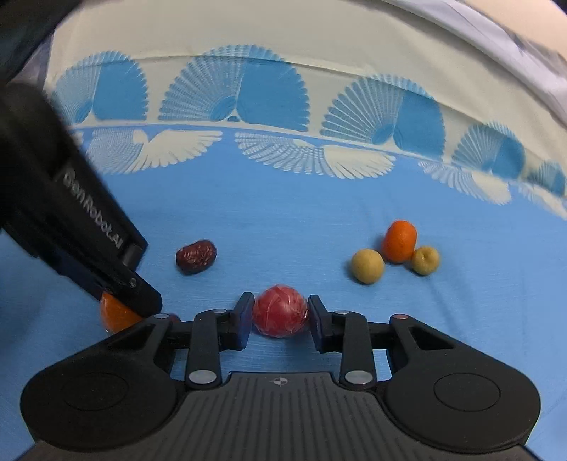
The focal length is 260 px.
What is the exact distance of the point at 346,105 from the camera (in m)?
0.434

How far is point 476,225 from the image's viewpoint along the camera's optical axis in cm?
27.5

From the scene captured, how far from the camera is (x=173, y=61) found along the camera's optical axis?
15.00 inches

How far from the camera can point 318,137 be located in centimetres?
45.7

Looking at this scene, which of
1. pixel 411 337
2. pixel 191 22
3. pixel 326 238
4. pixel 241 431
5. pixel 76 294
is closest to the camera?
pixel 241 431

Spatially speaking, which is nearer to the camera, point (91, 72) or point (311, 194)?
point (311, 194)

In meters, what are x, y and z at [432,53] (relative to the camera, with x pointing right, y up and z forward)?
(0.306, 0.375, 0.376)

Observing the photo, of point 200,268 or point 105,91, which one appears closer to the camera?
point 200,268

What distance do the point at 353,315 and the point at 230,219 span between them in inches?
6.93

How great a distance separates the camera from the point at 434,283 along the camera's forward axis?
0.630 ft

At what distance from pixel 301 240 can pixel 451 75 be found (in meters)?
0.509

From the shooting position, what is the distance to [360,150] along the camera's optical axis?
437 millimetres

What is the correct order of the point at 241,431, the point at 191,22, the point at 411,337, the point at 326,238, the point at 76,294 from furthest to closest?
the point at 191,22, the point at 326,238, the point at 76,294, the point at 411,337, the point at 241,431

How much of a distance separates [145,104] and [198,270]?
0.405 meters

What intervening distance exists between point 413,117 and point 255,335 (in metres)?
0.501

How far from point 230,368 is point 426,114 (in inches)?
21.44

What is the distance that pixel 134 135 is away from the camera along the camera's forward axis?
16.31 inches

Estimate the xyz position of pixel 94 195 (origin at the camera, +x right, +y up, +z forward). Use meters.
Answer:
(-0.058, 0.013, 0.067)

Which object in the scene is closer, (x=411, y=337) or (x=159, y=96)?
(x=411, y=337)

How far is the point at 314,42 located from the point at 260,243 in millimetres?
399

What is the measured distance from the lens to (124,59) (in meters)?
0.361

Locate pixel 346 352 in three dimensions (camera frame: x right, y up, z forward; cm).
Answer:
(1.9, -3.3, 7.0)

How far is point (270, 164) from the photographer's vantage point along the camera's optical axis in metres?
0.358
